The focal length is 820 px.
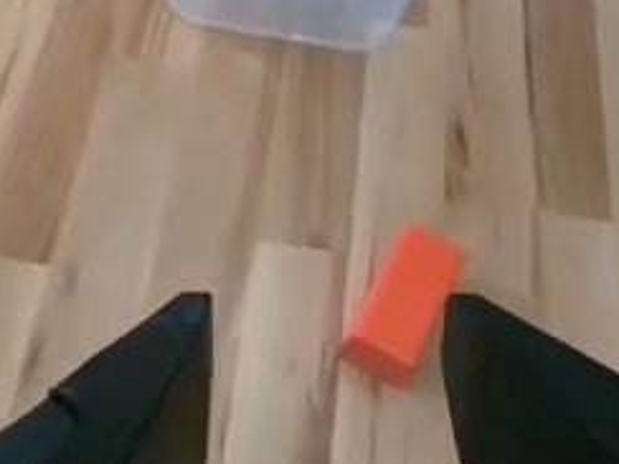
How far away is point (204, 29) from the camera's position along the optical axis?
426mm

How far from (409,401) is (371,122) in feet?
0.46

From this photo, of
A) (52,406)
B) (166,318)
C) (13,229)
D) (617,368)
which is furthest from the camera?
(617,368)

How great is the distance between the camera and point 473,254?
1.305ft

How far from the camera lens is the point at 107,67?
405 mm

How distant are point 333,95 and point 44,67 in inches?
5.75

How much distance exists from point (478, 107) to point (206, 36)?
0.483 ft

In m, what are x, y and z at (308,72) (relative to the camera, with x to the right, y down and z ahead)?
(-0.001, -0.083, 0.425)

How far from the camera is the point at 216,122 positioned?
0.40m

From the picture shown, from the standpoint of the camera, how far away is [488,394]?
92 mm

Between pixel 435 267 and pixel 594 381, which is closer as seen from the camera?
pixel 594 381

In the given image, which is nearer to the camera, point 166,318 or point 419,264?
point 166,318

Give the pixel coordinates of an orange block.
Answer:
(402, 300)

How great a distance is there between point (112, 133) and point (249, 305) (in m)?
0.11

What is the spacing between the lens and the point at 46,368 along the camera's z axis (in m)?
0.34

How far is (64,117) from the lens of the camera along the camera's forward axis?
0.39 m

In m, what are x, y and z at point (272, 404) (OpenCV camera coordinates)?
(-0.016, 0.072, 0.350)

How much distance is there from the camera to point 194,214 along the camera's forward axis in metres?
0.38
